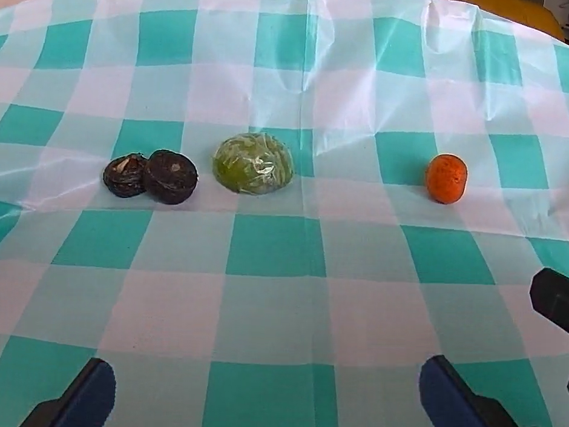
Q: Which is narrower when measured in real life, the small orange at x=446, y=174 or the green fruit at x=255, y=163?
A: The small orange
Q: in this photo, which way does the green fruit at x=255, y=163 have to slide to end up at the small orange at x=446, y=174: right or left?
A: Right
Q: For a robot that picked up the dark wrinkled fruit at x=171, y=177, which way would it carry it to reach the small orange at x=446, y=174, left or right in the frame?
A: Right
